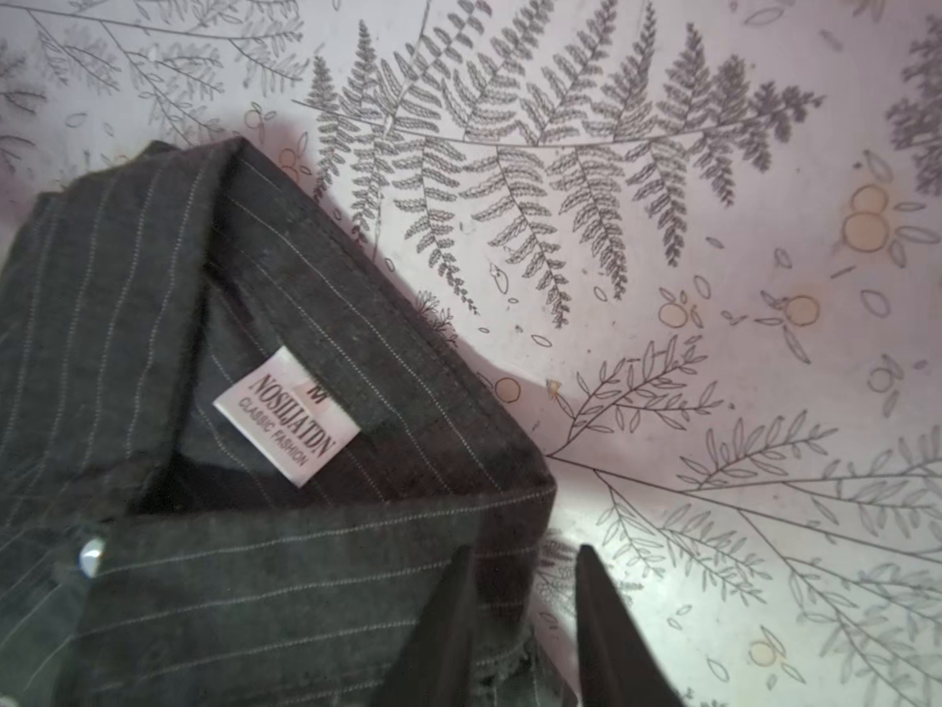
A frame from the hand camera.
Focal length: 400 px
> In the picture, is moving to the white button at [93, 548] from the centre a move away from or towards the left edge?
Towards.
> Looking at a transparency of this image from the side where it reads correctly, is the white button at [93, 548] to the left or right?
Left.
